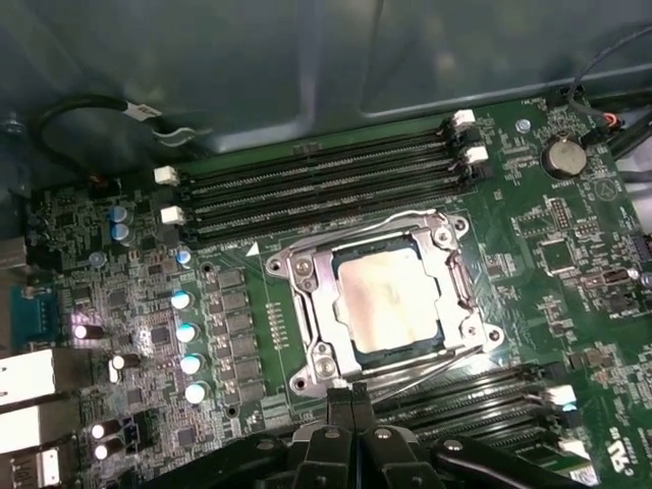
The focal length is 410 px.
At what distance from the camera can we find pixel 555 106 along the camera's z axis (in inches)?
8.78

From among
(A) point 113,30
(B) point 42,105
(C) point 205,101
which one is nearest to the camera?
(A) point 113,30

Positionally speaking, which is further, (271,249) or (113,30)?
(271,249)

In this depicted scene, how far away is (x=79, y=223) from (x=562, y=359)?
0.24m

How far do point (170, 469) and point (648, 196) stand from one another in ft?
0.94

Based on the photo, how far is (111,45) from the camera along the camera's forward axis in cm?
13.1

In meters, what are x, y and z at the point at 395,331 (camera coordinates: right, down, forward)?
(0.032, 0.037, 0.182)

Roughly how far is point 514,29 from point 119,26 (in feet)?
0.50

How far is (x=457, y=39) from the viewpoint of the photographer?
165 mm

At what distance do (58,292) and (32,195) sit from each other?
0.05 metres

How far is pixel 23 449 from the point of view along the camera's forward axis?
0.15 meters

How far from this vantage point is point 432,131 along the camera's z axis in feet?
0.69

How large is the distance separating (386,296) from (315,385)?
51mm

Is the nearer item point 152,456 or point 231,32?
point 231,32

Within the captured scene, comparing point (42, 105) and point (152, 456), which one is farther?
point (152, 456)

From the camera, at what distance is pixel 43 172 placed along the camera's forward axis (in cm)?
18.1

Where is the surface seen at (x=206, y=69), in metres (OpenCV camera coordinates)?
(-0.044, -0.067, 0.151)

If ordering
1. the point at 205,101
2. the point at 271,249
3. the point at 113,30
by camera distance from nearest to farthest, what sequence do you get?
the point at 113,30 → the point at 205,101 → the point at 271,249

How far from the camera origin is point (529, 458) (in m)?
0.17

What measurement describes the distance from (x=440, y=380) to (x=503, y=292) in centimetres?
5.3

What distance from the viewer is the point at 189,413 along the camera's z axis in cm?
17.7

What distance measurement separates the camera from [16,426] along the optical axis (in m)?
0.15

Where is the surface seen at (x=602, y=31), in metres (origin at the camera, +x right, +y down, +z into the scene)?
(0.128, -0.100, 0.183)
